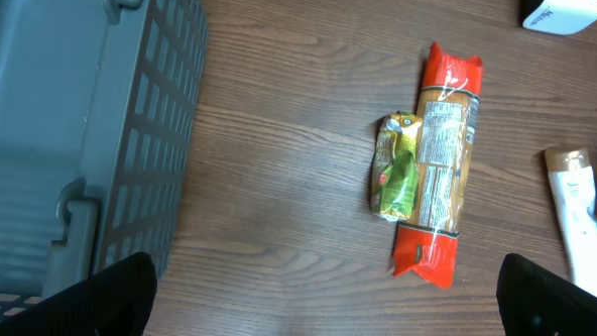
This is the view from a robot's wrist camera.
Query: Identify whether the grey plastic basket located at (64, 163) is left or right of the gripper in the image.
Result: Left.
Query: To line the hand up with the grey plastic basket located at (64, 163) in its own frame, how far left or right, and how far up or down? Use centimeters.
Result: 31.5 cm left / 11.1 cm down.
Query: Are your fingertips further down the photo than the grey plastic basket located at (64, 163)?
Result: Yes.
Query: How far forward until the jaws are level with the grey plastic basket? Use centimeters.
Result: 27.8 cm.
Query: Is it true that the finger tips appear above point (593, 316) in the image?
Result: Yes.
